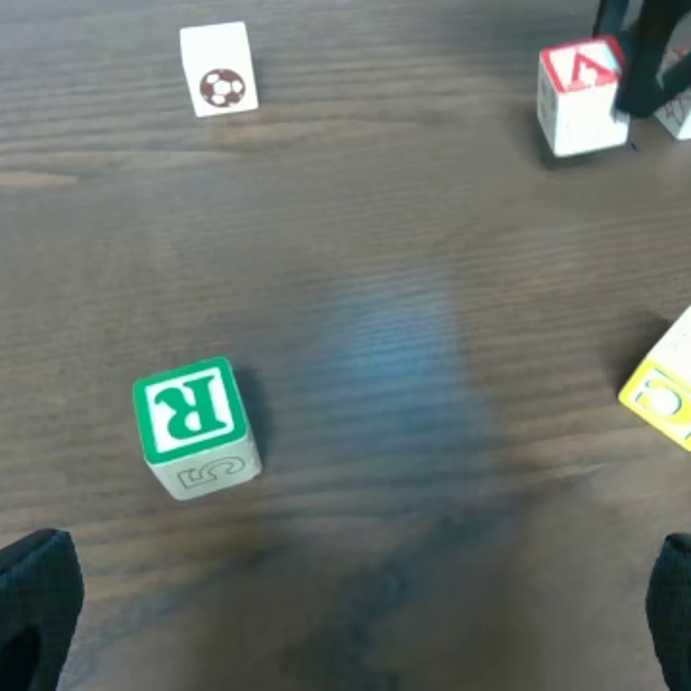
range to the yellow-sided block at (659, 396) - 8 inches.
the cube at (582, 123) distance from lens - 10 inches.
